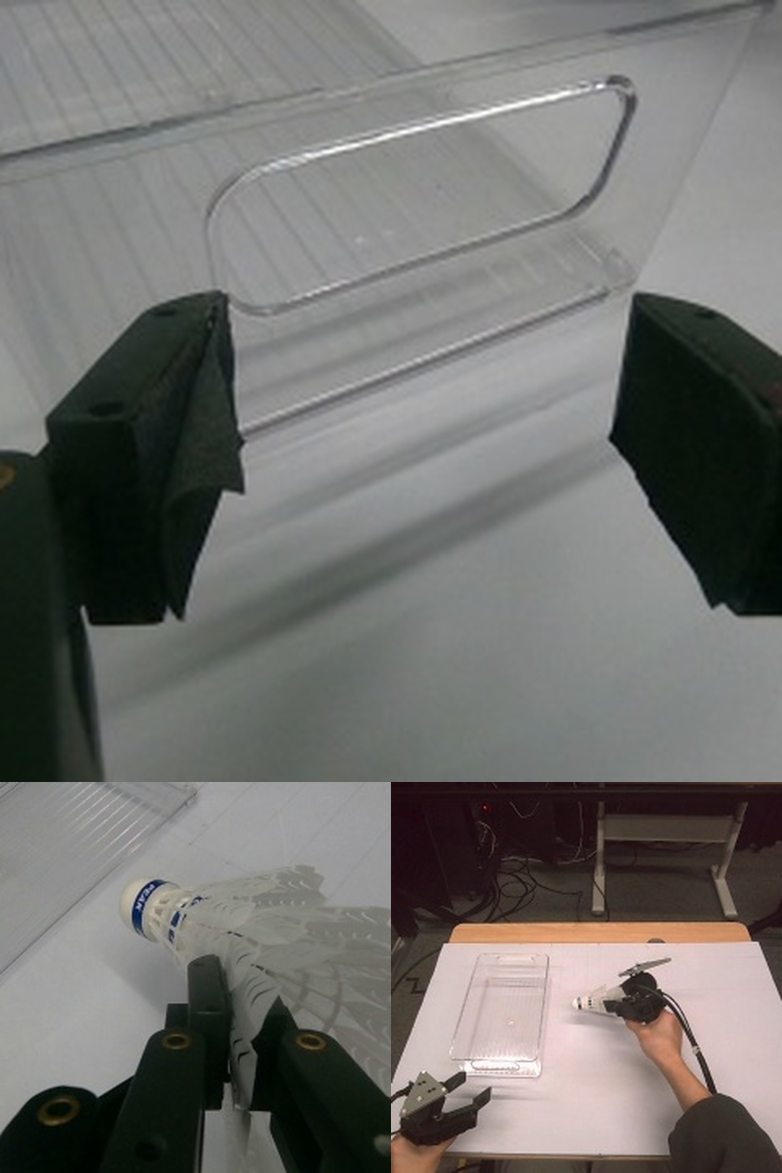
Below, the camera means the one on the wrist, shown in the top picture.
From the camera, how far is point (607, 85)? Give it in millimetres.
131 millimetres
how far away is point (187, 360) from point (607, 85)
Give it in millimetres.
94 millimetres
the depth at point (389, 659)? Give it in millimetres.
132 millimetres
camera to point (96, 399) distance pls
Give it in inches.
3.1 inches
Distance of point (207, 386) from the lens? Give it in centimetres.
9.5 centimetres
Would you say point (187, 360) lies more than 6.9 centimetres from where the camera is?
yes
